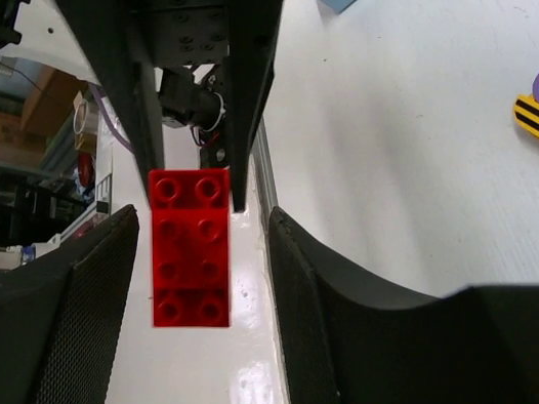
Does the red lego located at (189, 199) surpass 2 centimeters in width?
Yep.
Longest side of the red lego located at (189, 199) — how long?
It measures roughly 6.3 centimeters.
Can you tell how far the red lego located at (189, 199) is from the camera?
That's 16.4 centimeters.
